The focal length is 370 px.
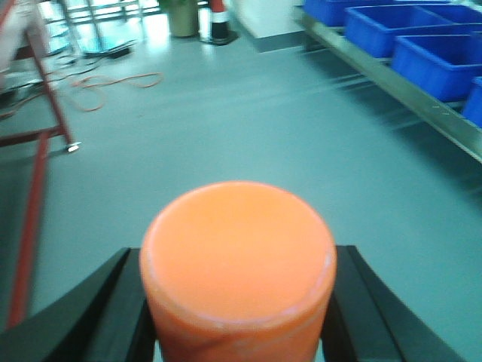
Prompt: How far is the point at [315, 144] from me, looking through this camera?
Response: 187 cm

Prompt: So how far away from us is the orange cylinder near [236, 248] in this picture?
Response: 10 cm

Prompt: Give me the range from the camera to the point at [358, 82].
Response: 231 cm

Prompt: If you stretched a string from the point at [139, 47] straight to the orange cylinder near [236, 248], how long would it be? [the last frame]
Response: 287 cm

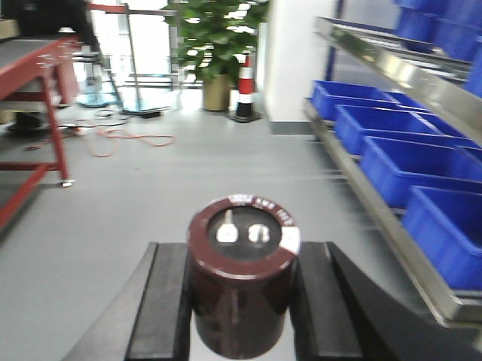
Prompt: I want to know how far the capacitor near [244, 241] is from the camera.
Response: 11 cm

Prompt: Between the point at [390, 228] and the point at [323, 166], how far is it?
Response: 104 cm

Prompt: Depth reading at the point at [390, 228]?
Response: 139 cm

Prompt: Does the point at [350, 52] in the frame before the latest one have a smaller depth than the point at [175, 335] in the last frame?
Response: no

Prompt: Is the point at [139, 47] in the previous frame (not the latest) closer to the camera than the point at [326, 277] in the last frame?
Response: no

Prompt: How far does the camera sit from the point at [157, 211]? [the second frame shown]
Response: 193 cm

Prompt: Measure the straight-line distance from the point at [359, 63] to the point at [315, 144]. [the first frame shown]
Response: 46 cm

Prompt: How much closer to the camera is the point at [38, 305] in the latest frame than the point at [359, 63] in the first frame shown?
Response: 48 cm

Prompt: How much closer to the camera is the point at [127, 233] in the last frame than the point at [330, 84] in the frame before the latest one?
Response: 53 cm

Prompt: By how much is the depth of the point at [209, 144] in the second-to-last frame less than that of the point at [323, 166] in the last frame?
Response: 53 cm

